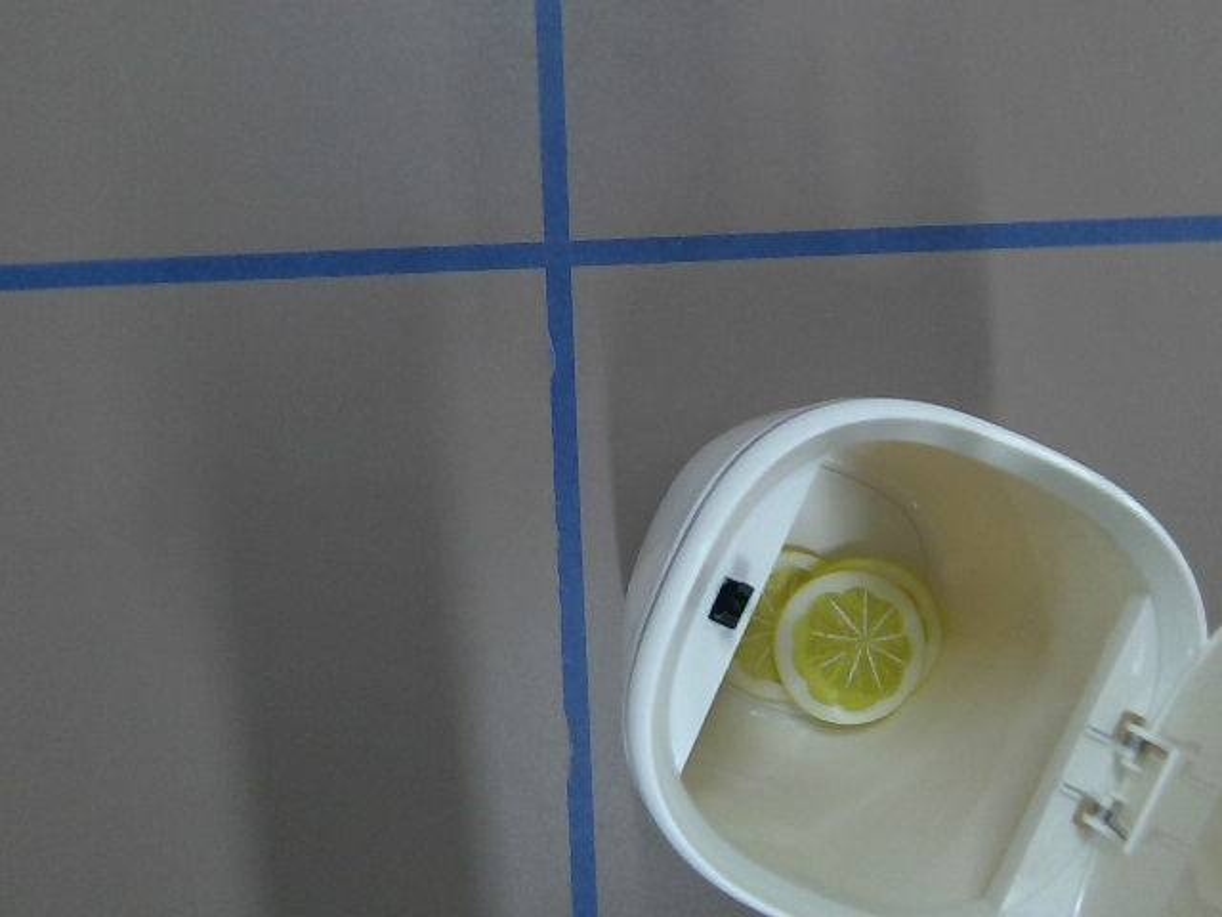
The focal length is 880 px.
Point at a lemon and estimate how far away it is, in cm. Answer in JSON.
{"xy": [753, 667], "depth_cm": 34.1}
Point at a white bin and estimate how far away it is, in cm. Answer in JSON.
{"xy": [1016, 793], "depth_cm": 25.5}
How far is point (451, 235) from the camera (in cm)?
34.0
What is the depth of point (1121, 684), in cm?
22.1
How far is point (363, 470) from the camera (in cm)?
34.3
